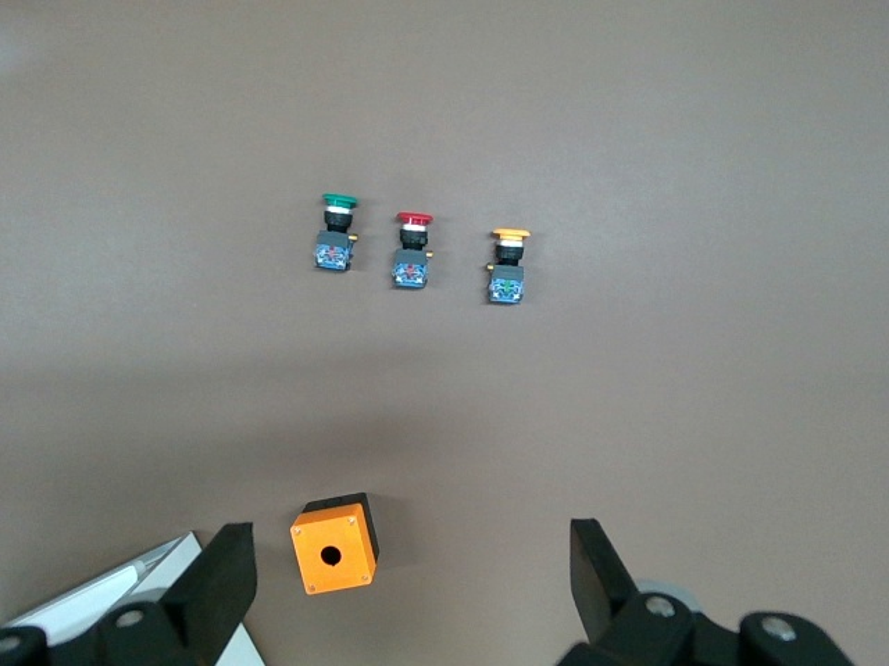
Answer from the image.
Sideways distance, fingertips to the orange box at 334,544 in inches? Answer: left 4.1
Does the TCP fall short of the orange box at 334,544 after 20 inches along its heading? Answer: No
